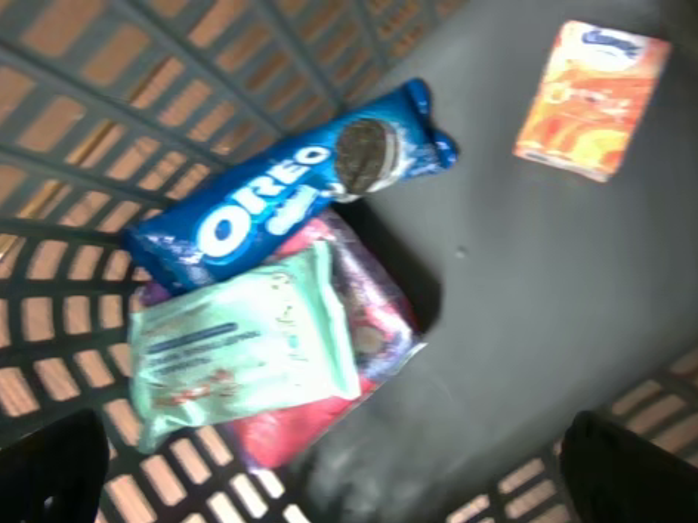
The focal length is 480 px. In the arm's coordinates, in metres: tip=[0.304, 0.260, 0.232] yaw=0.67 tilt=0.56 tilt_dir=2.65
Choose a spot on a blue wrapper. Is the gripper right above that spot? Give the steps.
Blue wrapper: pixel (215, 235)
Spot straight below the gripper: (404, 347)
Error right in the picture ≈ -0.097 m
Error up in the picture ≈ 0.058 m
Picture right, in the arm's axes = (cos(yaw), sin(yaw)) = (cos(0.67), sin(0.67)) = (0.784, 0.621)
Picture up, in the arm's axes = (-sin(yaw), cos(yaw)) = (-0.621, 0.784)
Move = error right · picture right + error up · picture up = -0.097 · (0.784, 0.621) + 0.058 · (-0.621, 0.784) = (-0.112, -0.015) m
Goal = tip + move = (0.304, 0.260) + (-0.112, -0.015) = (0.192, 0.245) m
Distance to move = √((-0.112)² + (-0.015)²) = 0.113 m
Lined up (within 0.02 m)? 0.113 ≥ 0.02, so no
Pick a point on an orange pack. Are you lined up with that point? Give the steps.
Orange pack: pixel (605, 64)
Spot straight below the gripper: (404, 347)
Error right in the picture ≈ 0.106 m
Error up in the picture ≈ 0.152 m
Picture right, in the arm's axes = (cos(yaw), sin(yaw)) = (cos(0.67), sin(0.67)) = (0.784, 0.621)
Picture up, in the arm's axes = (-sin(yaw), cos(yaw)) = (-0.621, 0.784)
Move = error right · picture right + error up · picture up = 0.106 · (0.784, 0.621) + 0.152 · (-0.621, 0.784) = (-0.011, 0.185) m
Goal = tip + move = (0.304, 0.260) + (-0.011, 0.185) = (0.293, 0.445) m
Distance to move = √((-0.011)² + 0.185²) = 0.185 m
Lined up (within 0.02 m)? 0.185 ≥ 0.02, so no
